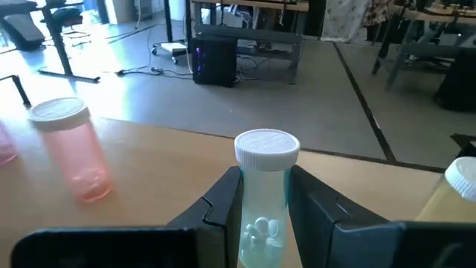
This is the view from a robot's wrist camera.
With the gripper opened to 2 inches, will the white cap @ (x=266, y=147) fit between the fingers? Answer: yep
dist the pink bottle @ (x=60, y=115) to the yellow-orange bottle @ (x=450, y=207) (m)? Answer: around 0.189 metres
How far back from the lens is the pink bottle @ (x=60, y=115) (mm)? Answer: around 122 millimetres
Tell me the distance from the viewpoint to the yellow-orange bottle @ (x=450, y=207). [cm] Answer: around 10.4 centimetres
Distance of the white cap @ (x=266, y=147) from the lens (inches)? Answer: around 3.7 inches
